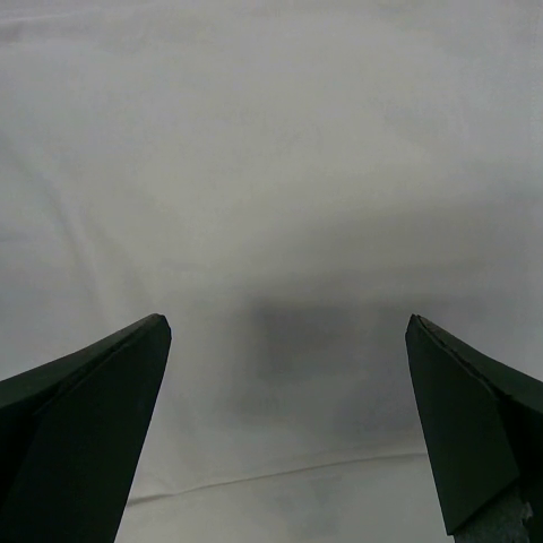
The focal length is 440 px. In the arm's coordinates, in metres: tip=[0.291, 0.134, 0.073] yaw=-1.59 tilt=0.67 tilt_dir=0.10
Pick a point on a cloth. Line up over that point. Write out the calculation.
Cloth: pixel (291, 175)
Going straight down, the gripper lands at: (304, 285)
Offset right in the image ~ -0.006 m
Offset up in the image ~ 0.050 m
Image right, in the arm's axes = (cos(yaw), sin(yaw)) = (cos(-1.59), sin(-1.59)) = (-0.019, -1.000)
Image up, in the arm's axes = (-sin(yaw), cos(yaw)) = (1.000, -0.019)
Move = offset right * image right + offset up * image up = -0.006 * (-0.019, -1.000) + 0.050 * (1.000, -0.019) = (0.050, 0.005) m
New position = tip + move = (0.291, 0.134) + (0.050, 0.005) = (0.341, 0.139) m
Length of the move = sqrt(0.050**2 + 0.005**2) = 0.050 m
Lined up before the move (within 0.02 m)? 0.050 >= 0.02, so no
